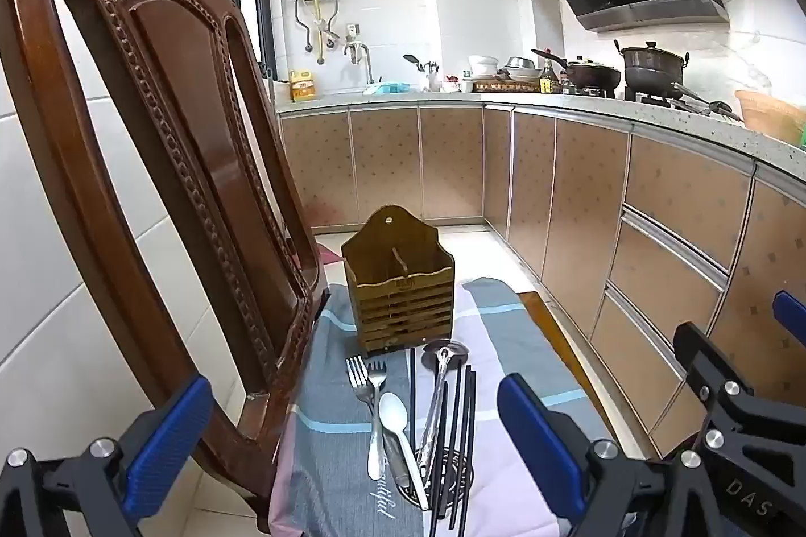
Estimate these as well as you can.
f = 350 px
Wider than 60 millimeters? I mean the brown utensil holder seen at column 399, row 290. Yes
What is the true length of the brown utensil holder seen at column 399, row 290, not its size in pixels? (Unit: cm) About 21.9 centimeters
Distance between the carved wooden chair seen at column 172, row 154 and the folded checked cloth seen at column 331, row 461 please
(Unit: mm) About 355 millimeters
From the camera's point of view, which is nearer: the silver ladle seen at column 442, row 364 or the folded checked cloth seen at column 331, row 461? The folded checked cloth
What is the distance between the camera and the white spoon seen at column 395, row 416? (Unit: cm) About 40.5 centimeters
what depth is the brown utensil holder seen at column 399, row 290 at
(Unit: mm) About 472 millimeters
